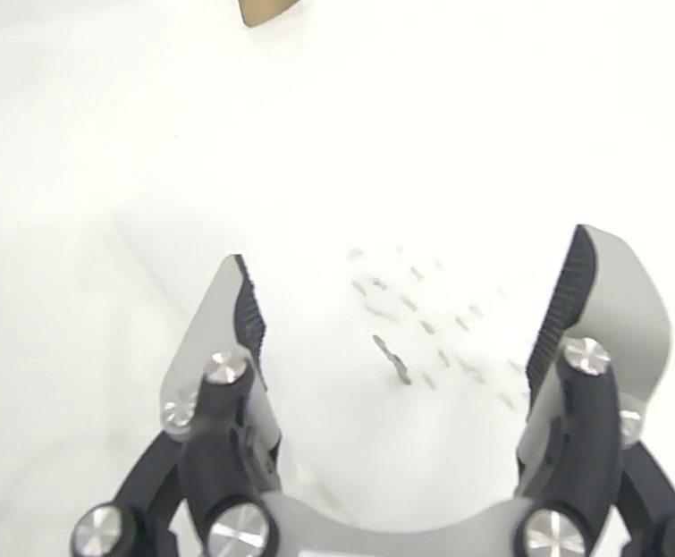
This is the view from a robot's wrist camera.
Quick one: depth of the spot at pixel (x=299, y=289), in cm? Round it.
20
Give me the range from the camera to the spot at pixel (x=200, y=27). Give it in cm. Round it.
27
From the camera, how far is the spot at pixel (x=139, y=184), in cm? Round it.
23
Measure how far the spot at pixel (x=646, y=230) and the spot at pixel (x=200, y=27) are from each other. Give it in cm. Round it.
30
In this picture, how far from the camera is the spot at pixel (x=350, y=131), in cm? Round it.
24
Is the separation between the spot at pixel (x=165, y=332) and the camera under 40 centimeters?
yes
